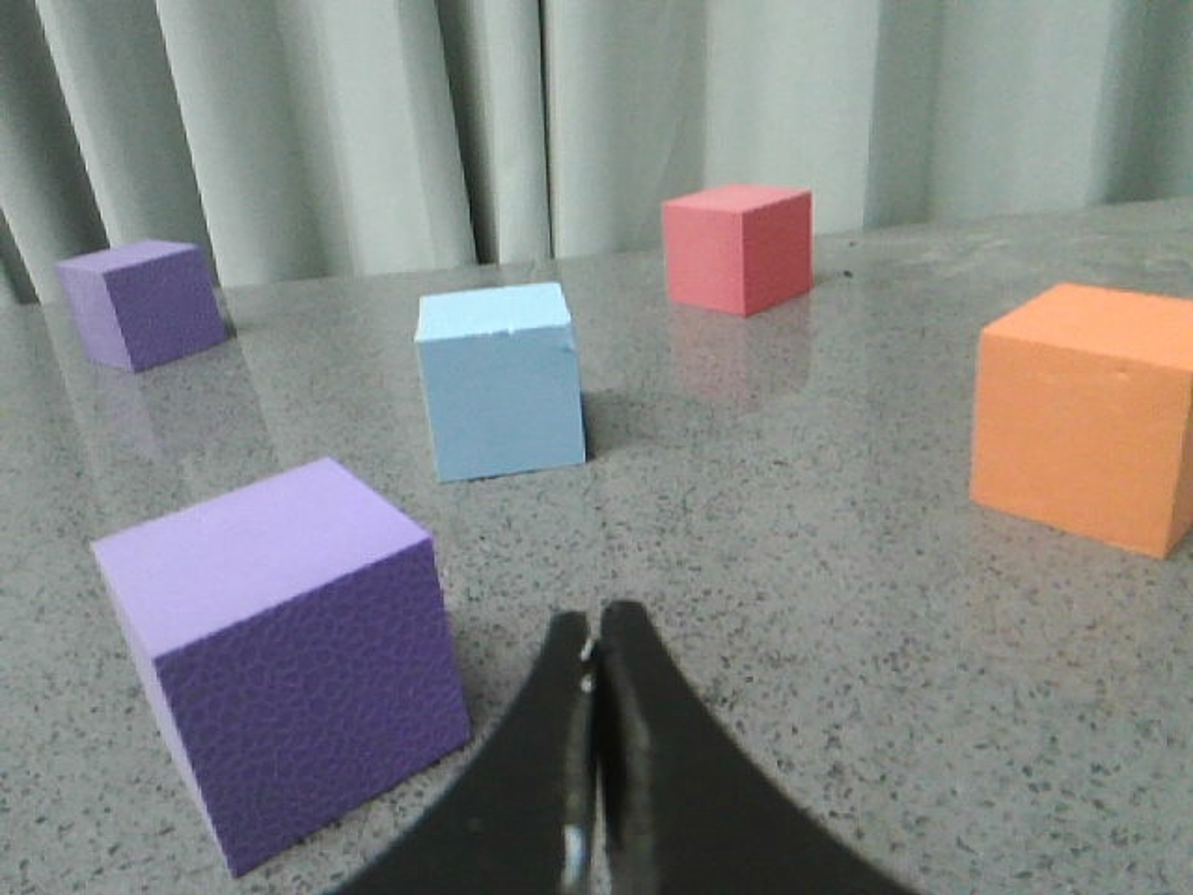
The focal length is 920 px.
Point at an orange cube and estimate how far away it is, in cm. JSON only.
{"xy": [1083, 437], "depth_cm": 27.7}
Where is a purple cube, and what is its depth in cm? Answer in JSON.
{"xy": [280, 605], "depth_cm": 19.0}
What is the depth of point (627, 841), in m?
0.08
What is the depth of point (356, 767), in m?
0.21
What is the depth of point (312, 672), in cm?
19.8
